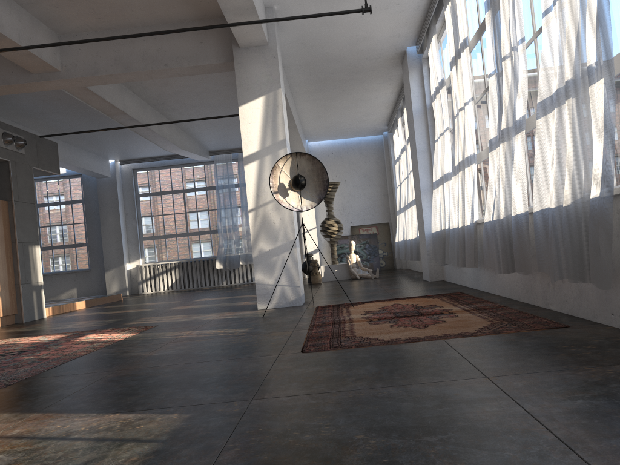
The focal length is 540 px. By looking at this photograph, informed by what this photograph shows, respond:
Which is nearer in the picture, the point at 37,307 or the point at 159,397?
the point at 159,397

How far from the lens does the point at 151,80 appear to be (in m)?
9.41

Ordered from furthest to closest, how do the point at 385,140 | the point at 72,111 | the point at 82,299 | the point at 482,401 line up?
1. the point at 385,140
2. the point at 82,299
3. the point at 72,111
4. the point at 482,401

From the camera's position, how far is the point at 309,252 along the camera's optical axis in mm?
15586

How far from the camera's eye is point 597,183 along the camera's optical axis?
313cm

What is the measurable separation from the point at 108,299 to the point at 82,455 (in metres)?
11.4

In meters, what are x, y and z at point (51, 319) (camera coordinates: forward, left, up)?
(9.02, 4.73, -1.26)

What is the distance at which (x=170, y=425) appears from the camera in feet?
7.28

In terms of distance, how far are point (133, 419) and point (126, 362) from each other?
5.48ft

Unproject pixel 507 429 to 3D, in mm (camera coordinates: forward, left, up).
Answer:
(1795, -584, -621)

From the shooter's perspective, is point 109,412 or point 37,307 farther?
point 37,307

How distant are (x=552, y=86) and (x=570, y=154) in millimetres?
734

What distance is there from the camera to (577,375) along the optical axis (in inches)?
93.6

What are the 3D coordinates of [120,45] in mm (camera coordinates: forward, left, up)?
(7285, 2884, 2706)

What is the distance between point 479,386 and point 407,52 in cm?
787

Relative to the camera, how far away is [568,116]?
134 inches

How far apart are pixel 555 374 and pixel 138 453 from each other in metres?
1.78

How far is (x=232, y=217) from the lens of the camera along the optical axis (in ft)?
51.9

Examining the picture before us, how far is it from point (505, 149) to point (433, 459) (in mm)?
3693

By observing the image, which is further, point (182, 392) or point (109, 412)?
point (182, 392)

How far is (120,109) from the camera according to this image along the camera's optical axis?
9.27m

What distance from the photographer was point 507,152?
4.75 meters

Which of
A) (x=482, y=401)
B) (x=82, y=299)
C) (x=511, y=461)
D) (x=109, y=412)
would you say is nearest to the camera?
(x=511, y=461)
